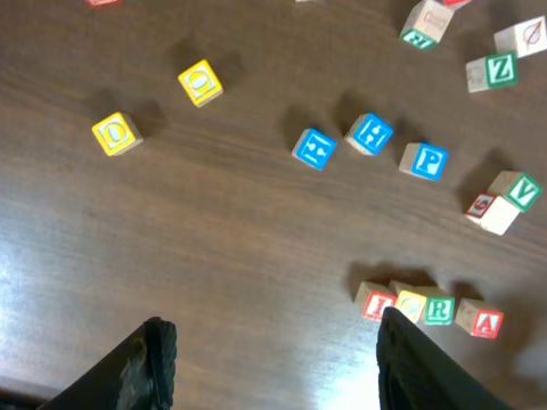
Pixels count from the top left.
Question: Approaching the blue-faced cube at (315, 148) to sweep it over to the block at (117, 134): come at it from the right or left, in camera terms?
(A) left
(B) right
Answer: B

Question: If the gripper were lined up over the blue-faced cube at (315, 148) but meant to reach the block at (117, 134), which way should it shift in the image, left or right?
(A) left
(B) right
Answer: A

